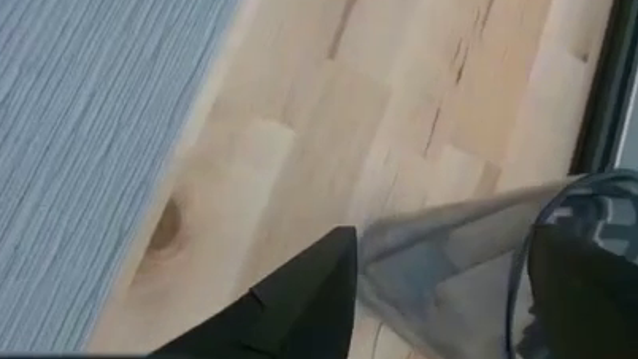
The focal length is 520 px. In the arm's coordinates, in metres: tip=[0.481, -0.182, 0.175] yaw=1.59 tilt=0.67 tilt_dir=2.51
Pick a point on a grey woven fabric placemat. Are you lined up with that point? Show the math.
Grey woven fabric placemat: at (56, 19)
Spot straight below the gripper: (263, 238)
Offset right in the image ≈ -0.101 m
Offset up in the image ≈ 0.101 m
Image right, in the arm's axes = (cos(yaw), sin(yaw)) = (cos(1.59), sin(1.59)) = (-0.019, 1.000)
Image up, in the arm's axes = (-sin(yaw), cos(yaw)) = (-1.000, -0.019)
Move = offset right × image right + offset up × image up = -0.101 × (-0.019, 1.000) + 0.101 × (-1.000, -0.019) = (-0.099, -0.103) m
Target = tip + move = (0.481, -0.182) + (-0.099, -0.103) = (0.382, -0.285) m
Length of the move = √((-0.099)² + (-0.103)²) = 0.143 m
Lined up (within 0.02 m)? 0.143 ≥ 0.02, so no
